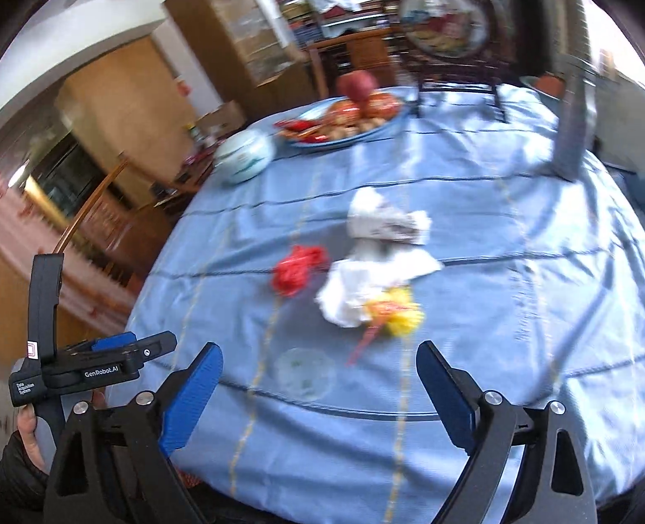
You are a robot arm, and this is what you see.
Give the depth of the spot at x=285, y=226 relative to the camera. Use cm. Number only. 39.7
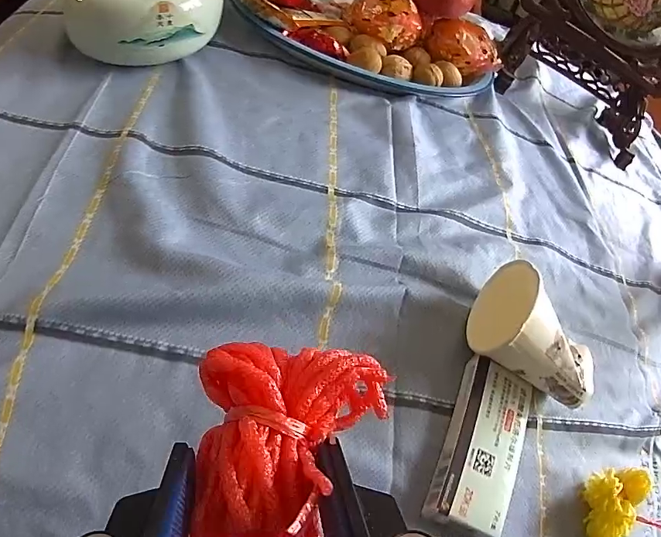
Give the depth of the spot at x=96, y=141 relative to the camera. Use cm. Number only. 29.9
